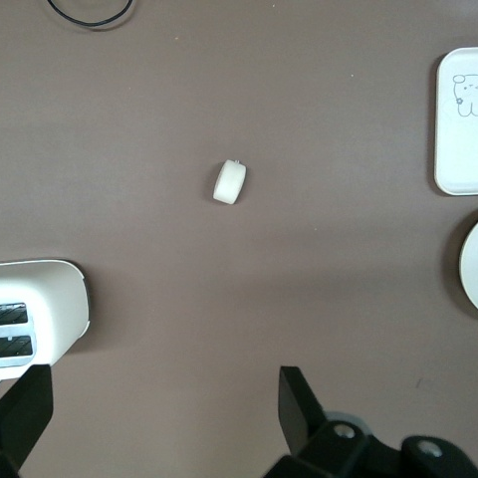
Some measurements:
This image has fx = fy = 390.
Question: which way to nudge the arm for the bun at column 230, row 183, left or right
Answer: right

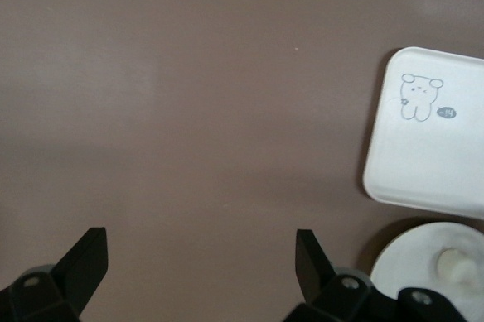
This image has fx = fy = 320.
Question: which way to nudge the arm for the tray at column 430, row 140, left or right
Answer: right

